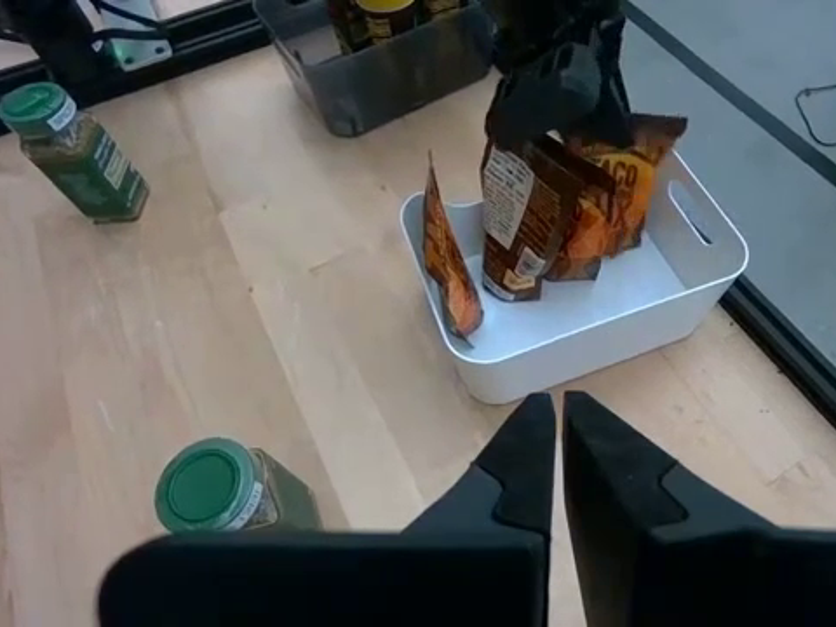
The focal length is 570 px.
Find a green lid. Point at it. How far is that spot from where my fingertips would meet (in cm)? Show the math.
Where the fingertips would meet: at (556, 410), depth ≈ 10.9 cm
Green lid: at (206, 485), depth ≈ 25.4 cm
Ahead = object depth - fingertip depth = 25.4 - 10.9 = 14.5 cm
Right of the fingertips ≈ -14.4 cm
Down from the fingertips ≈ 5.9 cm
Total distance = √(ahead² + right² + down²) = √(14.5² + (-14.4)² + 5.9²) = 21.3 cm
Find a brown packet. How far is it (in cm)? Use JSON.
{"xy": [460, 305], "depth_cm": 35.6}
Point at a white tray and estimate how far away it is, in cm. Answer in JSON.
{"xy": [554, 350], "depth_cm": 34.0}
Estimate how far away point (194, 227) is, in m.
0.475
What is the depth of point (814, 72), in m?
1.891
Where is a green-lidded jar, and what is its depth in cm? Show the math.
Position in the image: (70, 148)
Edges: (49, 177), (101, 128)
Size in pixels = √((101 - 49)² + (177 - 128)²) = 71 px
Real size ≈ 5.3 cm
Distance = focal length × real size / size in pixels = 570 × 5.3 / 71 = 42.5 cm
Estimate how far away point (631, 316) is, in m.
0.346
